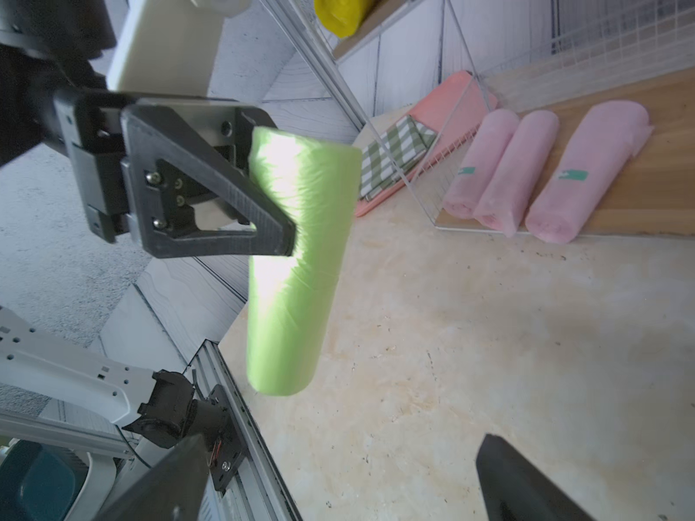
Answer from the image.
[request] Judge whether pixel (209, 172) lies more than 23 cm away from the camera. Format: JSON
[reply] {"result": false}
[request] Tell me the distance from the viewpoint to pixel (587, 381). I need it in centimetres. Format: JSON
[reply] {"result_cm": 22.3}
[request] how far pixel (587, 381) from pixel (209, 172)
I need it in centimetres. Format: JSON
[reply] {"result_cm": 28.8}
[request] What distance is pixel (256, 258) from the camera at? I need it in centimetres. Format: JSON
[reply] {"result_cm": 13.9}
[request] Find the distance between pixel (119, 381) and pixel (150, 140). I need it in centimetres. Format: JSON
[reply] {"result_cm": 39.3}
[request] Do you think pixel (681, 224) or pixel (119, 381) is closer to the camera? Format: JSON
[reply] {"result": "pixel (681, 224)"}
